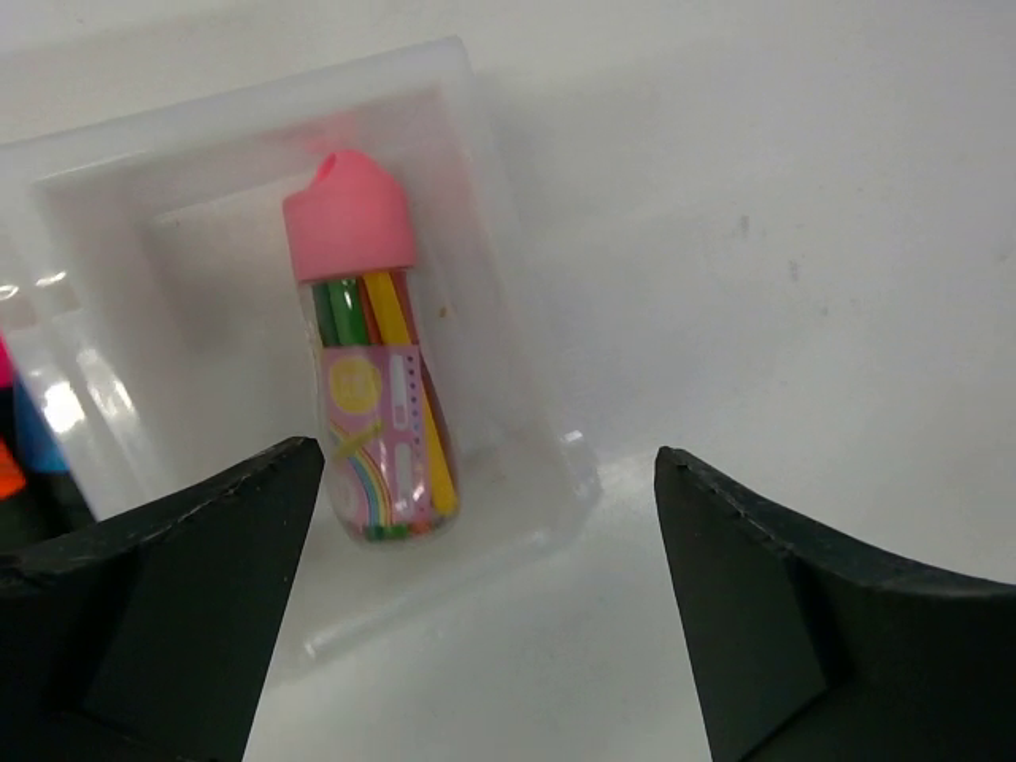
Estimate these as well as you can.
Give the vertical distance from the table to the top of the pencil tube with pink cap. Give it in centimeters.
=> ~4.5 cm
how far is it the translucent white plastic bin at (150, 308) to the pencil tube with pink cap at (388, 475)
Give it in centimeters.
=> ~10.1 cm
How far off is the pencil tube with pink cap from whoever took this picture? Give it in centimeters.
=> ~20.6 cm
